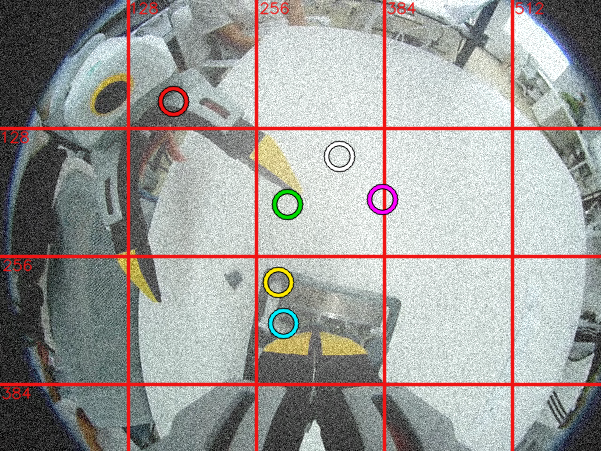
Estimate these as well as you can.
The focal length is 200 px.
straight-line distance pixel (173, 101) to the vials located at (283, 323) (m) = 0.174
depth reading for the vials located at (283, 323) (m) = 0.133
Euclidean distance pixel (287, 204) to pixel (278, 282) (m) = 0.077
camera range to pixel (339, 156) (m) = 0.201
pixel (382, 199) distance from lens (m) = 0.192
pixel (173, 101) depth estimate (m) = 0.085
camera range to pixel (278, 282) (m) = 0.184
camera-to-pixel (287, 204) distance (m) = 0.196
